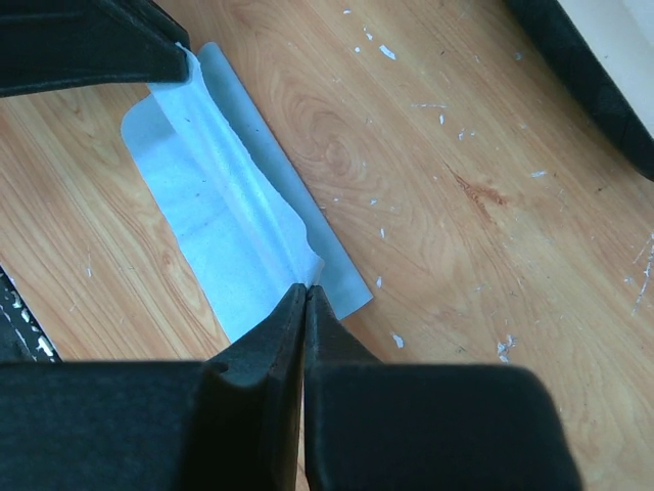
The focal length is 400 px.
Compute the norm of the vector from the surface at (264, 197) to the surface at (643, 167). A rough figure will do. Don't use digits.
thirteen centimetres
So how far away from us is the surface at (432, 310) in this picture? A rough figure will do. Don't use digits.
seventeen centimetres
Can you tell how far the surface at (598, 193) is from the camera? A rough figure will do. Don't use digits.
sixteen centimetres
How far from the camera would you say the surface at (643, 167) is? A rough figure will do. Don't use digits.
twelve centimetres
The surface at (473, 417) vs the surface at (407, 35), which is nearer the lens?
the surface at (473, 417)
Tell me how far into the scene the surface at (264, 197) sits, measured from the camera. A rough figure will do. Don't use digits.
seventeen centimetres
